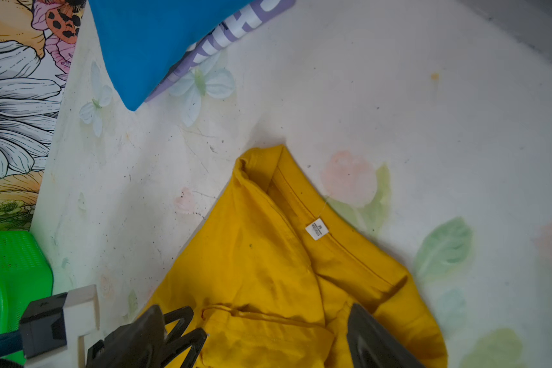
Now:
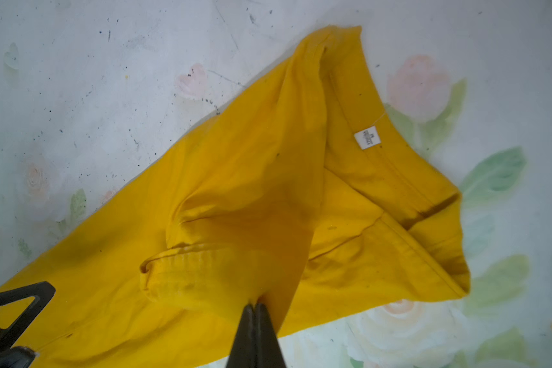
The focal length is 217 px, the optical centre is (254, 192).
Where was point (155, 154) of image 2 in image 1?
[172, 259]
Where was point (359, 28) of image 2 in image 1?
[283, 140]
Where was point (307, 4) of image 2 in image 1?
[245, 130]
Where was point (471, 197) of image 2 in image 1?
[429, 271]
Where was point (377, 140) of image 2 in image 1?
[325, 230]
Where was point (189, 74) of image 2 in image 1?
[181, 195]
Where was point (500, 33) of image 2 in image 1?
[399, 121]
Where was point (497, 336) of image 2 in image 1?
out of view
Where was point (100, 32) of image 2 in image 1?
[125, 176]
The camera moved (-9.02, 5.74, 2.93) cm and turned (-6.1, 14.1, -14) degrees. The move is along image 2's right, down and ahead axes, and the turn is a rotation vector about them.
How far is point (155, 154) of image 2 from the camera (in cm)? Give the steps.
Same point in image 1: (172, 259)
Lens distortion: small
Corrected for the turn = (172, 259) rotated by (6.1, -14.1, 14) degrees = (93, 211)
Disparity in x = 93 - 155 = -62 px
Pixels from centre = 93 - 254 = -161 px
Depth = (focal length × move right - pixels from centre × move ahead) / disparity = (217 × (-9.02) - (-161) × 2.93) / (-62) = (-1957.34 - (-471.73)) / (-62) = -1485.61 / (-62) = 24.0 cm
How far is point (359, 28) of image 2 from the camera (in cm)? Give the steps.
Same point in image 1: (283, 140)
Lens distortion: small, but non-square pixels can throw off triangulation
Estimated depth ≈ 17.0 cm
